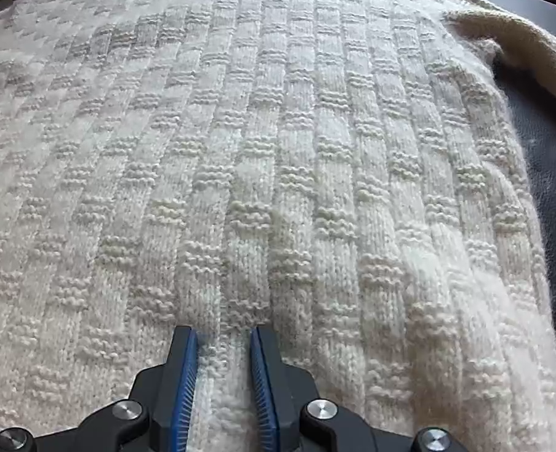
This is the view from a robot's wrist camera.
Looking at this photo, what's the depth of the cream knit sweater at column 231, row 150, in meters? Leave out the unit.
0.157
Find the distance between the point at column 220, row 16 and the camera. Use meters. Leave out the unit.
0.235
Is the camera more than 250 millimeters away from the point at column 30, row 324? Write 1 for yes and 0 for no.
0
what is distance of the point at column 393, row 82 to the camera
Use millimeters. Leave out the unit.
186
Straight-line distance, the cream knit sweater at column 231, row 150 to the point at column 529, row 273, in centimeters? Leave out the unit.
13.7
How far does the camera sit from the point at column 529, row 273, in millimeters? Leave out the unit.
131
